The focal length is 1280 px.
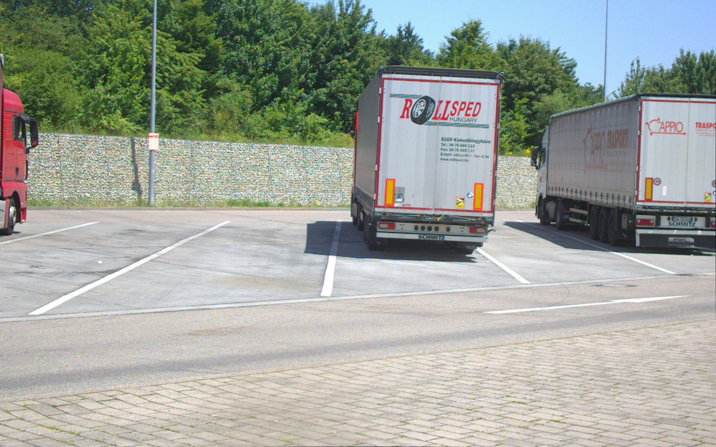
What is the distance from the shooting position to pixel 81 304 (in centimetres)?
1674

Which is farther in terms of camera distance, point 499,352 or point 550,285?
point 550,285

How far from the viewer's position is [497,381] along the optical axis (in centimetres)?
951

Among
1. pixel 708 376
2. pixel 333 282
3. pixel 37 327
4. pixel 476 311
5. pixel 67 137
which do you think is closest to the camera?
pixel 708 376

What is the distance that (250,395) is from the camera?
28.4ft

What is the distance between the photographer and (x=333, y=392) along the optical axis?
8.94 meters

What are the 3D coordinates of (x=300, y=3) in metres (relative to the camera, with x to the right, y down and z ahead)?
(-2.56, -9.91, 59.23)

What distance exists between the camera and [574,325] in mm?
14840

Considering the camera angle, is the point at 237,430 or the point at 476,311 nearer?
the point at 237,430

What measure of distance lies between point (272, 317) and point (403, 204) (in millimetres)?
11243

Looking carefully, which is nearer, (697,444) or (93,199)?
(697,444)

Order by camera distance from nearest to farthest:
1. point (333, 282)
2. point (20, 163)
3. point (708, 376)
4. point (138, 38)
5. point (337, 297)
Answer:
point (708, 376) < point (337, 297) < point (333, 282) < point (20, 163) < point (138, 38)

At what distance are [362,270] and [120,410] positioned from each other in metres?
15.8

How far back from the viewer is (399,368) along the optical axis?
1002 centimetres

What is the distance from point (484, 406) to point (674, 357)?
11.2ft

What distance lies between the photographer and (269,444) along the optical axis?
279 inches

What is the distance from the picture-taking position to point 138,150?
158 feet

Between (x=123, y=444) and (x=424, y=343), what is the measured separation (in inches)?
242

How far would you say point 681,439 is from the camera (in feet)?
25.2

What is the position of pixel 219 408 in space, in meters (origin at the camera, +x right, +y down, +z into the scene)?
(-0.87, 1.20, 8.17)

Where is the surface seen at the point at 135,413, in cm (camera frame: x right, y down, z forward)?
(-137, 120, 796)

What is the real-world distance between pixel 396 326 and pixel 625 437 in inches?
281

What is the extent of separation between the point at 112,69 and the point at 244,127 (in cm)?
608
